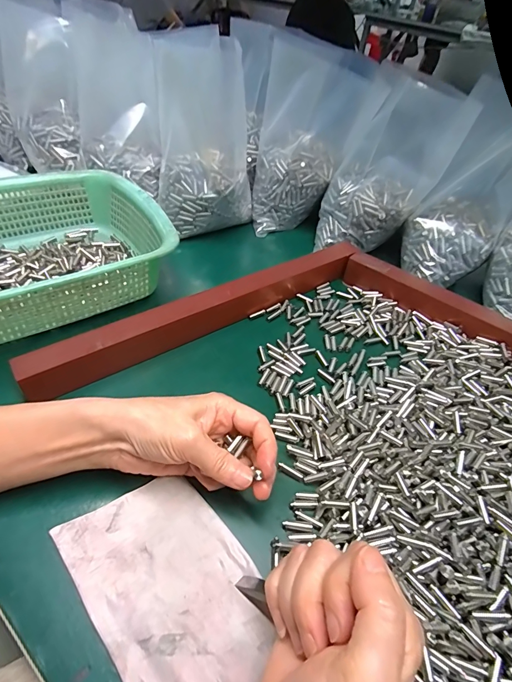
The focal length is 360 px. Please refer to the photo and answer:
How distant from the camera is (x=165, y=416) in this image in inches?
9.36

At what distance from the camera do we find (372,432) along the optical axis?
0.310m

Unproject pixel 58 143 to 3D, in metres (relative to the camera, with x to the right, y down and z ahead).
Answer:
(-0.299, -0.298, 0.546)

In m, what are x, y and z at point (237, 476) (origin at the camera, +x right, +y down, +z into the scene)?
(-0.012, 0.088, 0.235)

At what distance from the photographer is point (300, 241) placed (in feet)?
1.846

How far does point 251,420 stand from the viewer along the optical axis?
0.256 m

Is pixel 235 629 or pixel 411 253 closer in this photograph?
pixel 235 629

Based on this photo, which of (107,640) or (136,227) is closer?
(107,640)

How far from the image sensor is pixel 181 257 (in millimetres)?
524

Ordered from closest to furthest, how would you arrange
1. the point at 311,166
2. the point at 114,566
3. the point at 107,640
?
the point at 107,640, the point at 114,566, the point at 311,166

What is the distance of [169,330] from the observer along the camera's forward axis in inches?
13.71

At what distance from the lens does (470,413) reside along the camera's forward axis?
326 mm

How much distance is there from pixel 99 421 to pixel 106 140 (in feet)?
1.548

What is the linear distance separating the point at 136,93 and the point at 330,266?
348 mm

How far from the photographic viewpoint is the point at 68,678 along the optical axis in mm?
195

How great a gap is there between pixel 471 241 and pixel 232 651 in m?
0.450

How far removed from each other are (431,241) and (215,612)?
1.416 feet

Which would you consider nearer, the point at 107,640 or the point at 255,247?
the point at 107,640

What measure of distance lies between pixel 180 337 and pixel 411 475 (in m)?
0.240

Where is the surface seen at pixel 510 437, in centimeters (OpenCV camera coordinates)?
(22.0, 8.4, 31.2)

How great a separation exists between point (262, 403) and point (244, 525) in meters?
0.105

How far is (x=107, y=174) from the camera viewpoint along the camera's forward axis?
0.467 m

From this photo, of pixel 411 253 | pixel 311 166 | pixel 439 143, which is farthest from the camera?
pixel 311 166
